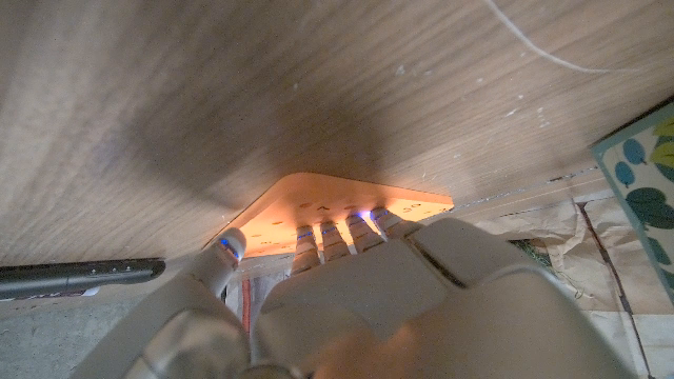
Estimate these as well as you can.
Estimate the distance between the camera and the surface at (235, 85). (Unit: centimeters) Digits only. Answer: 8.8
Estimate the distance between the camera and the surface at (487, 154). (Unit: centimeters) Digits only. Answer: 19.4
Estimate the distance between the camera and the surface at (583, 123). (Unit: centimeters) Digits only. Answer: 18.0
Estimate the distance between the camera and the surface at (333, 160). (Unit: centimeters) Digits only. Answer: 15.2
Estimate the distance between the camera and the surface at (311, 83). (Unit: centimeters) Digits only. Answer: 9.4
